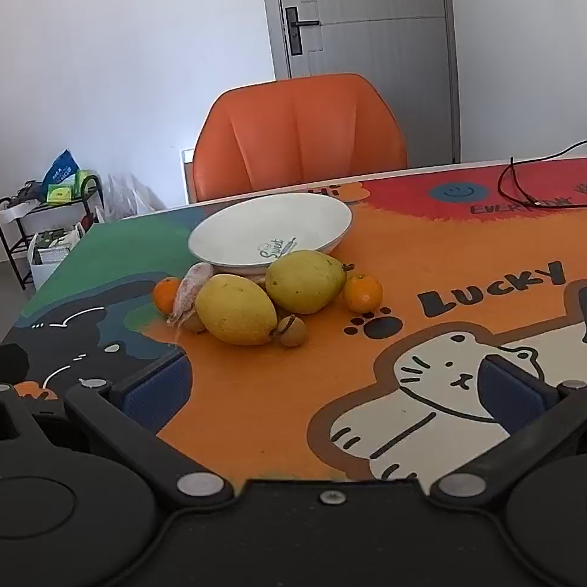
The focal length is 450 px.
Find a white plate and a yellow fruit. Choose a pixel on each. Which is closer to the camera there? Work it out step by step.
White plate: pixel (245, 237), depth ≈ 58.4 cm
Yellow fruit: pixel (235, 309), depth ≈ 37.7 cm
Comparison: 37.7 < 58.4
Answer: yellow fruit
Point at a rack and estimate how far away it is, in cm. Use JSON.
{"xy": [92, 185], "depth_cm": 198.9}
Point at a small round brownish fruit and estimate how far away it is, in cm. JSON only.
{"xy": [291, 331], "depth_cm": 38.3}
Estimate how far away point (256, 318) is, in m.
0.379
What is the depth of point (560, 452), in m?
0.065
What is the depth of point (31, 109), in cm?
184.7
